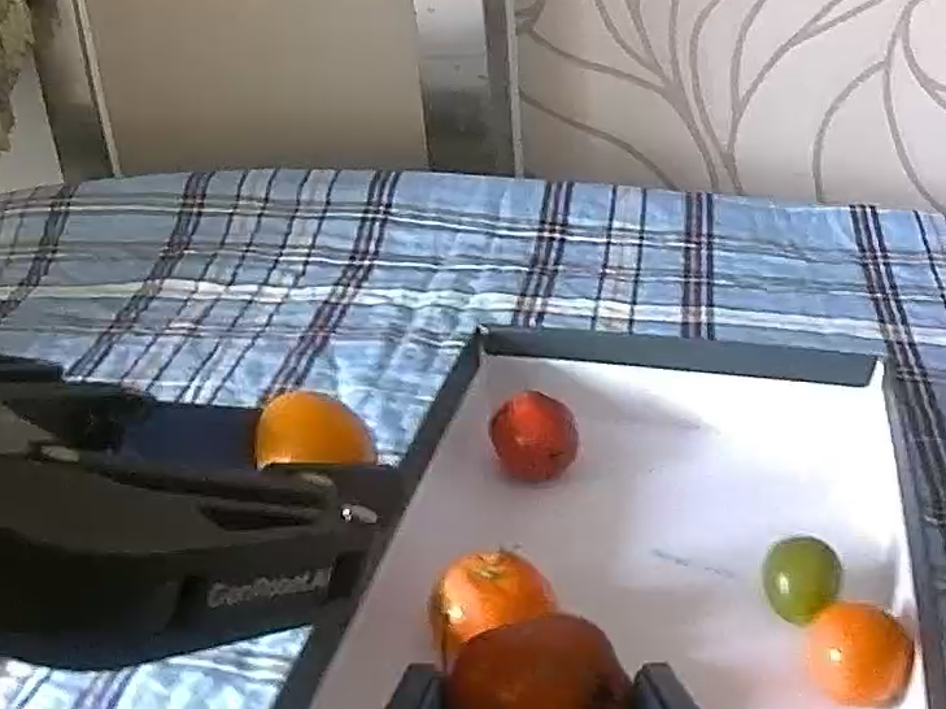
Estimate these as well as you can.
Relative to the camera, the red apple sits at a depth of 13 cm.
Relative to the camera, the green fruit at (801,579) sits at a depth of 30 cm.
Relative to the camera, the red fruit at (535,436) sits at a depth of 36 cm.
The red fruit at (535,436) is approximately 3 cm in width.
